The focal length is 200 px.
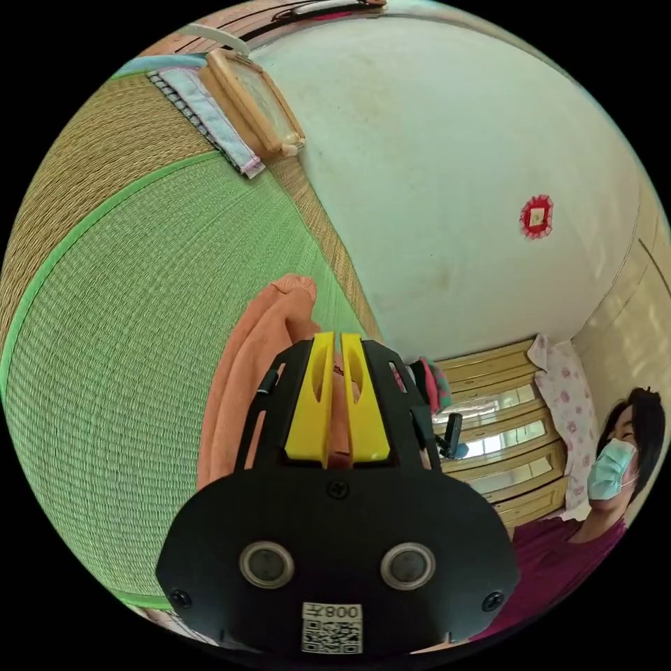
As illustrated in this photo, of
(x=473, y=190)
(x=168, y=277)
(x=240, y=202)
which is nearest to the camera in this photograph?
(x=168, y=277)

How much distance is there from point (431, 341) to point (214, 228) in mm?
2186

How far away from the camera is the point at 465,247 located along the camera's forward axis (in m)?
1.066

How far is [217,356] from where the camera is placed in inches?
10.13

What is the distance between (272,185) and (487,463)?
9.573 feet

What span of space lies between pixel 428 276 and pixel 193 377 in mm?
1481

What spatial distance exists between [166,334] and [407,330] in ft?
6.284

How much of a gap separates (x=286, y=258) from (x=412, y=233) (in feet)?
2.927

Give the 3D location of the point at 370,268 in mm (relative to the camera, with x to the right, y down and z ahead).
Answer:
(213, -493, 1268)

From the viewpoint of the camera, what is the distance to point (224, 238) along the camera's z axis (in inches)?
11.72

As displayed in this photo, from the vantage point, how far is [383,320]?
175.0cm

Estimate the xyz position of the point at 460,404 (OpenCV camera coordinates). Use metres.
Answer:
(1.498, 0.780, 2.053)

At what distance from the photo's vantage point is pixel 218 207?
0.281m

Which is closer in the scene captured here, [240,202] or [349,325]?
[240,202]

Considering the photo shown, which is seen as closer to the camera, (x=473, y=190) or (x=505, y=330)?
(x=473, y=190)

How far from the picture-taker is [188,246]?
22.3 cm

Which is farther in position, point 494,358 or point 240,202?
point 494,358

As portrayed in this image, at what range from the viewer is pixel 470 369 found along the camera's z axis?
84.64 inches

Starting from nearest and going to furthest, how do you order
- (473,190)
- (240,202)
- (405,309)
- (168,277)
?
1. (168,277)
2. (240,202)
3. (473,190)
4. (405,309)

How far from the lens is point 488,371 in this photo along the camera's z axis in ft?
6.631

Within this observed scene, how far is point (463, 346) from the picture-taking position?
6.964 feet

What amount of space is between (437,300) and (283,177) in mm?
1427

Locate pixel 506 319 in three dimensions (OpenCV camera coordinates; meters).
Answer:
(1.826, -0.227, 1.661)
